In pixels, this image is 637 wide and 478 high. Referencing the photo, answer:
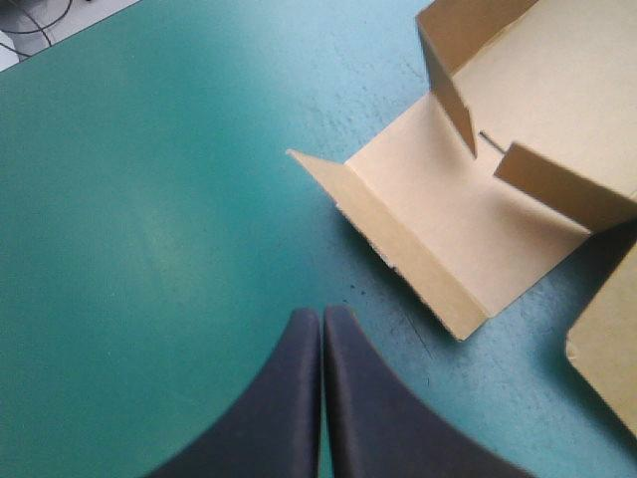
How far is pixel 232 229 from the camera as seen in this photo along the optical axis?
429 millimetres

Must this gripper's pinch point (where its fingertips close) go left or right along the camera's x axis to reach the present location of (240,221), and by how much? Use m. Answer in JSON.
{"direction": "left", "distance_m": 0.066}

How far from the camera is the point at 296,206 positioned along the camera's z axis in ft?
1.389

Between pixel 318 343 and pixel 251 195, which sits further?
pixel 251 195

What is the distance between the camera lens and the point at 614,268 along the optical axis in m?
0.352

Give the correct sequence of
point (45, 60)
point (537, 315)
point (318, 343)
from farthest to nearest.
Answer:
point (45, 60) → point (537, 315) → point (318, 343)

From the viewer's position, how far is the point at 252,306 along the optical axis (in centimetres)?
40.3

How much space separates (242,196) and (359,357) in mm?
356

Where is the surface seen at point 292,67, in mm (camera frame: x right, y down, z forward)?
(-21, -140, 470)

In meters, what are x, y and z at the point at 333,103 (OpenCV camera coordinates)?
(0.018, -0.101, 0.448)

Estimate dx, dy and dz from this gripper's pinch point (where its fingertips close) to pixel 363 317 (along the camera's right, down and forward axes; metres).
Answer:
(0.036, 0.048, 0.261)

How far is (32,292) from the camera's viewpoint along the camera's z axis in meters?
0.448

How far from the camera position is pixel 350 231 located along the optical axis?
405 mm

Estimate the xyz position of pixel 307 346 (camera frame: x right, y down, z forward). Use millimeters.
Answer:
(-1, 26, 96)

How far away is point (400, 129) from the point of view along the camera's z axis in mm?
417

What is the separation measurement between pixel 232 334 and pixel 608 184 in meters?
0.311

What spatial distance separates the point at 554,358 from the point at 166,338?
296 mm

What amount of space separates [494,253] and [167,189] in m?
0.287

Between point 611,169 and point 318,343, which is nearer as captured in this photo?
point 318,343

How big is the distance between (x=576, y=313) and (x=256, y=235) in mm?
251

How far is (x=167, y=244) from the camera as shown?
436 millimetres

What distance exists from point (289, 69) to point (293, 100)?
0.113 feet

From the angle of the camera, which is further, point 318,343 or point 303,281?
point 303,281

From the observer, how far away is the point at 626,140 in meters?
0.377

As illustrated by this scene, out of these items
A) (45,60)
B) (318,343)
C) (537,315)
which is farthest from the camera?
(45,60)

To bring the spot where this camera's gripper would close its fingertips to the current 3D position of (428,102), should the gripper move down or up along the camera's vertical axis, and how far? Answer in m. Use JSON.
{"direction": "up", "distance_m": 0.127}

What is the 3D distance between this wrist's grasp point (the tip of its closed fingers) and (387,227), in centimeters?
24.2
